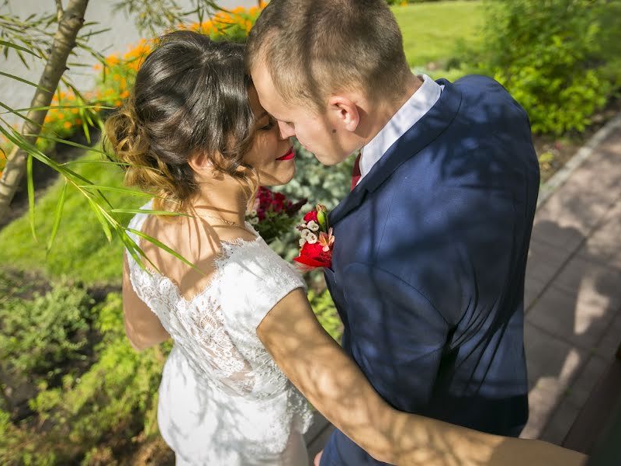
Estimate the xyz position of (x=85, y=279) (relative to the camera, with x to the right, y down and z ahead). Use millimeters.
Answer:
(-1944, 406, 4414)

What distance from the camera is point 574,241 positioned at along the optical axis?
483cm

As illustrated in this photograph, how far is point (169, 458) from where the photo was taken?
3.28 meters

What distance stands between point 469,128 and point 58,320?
134 inches

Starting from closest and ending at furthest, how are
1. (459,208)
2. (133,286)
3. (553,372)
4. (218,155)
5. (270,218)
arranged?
(459,208) → (218,155) → (133,286) → (270,218) → (553,372)

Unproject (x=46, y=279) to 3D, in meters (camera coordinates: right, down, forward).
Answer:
(-2.27, 0.41, 4.40)

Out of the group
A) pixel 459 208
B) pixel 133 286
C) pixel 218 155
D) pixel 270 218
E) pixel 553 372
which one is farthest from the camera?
pixel 553 372

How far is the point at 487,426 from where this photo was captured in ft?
7.11

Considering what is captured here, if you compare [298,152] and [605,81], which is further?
[605,81]

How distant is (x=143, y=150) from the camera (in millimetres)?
1848

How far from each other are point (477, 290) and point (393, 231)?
34cm

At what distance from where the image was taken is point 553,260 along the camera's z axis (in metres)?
4.64

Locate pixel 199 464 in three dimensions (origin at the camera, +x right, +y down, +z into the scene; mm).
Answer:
(-535, 1112, 2452)

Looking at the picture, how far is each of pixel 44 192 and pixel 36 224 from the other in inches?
26.9

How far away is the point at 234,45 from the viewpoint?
1849 millimetres

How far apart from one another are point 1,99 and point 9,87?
7.3 inches

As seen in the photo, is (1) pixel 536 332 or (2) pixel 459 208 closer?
(2) pixel 459 208

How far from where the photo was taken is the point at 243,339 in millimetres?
1827

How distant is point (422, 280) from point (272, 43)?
88cm

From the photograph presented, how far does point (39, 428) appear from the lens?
11.0 feet

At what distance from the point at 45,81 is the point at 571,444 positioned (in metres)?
2.97

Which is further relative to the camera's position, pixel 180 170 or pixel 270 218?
pixel 270 218

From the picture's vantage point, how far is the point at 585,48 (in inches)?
234
